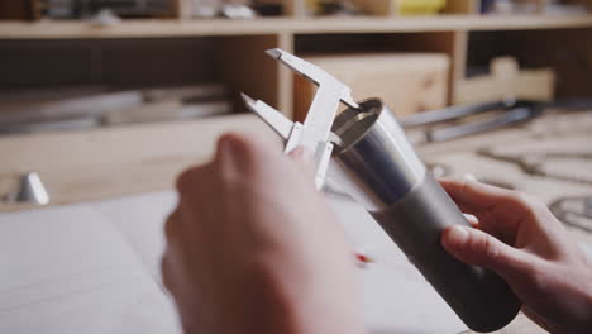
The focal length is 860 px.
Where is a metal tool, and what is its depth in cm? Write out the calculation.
Location: (316, 113)
Edge pixels: (292, 55), (321, 186)
Size in pixels = √((321 − 292)² + (186 − 55)²) = 134 px
Actual size ≈ 9.0 cm
Distance from the camera = focal length × actual size ÷ size in pixels = 860 × 9.0 ÷ 134 = 57.8 cm
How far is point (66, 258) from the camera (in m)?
0.784
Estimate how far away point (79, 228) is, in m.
0.858
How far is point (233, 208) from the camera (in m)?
0.491
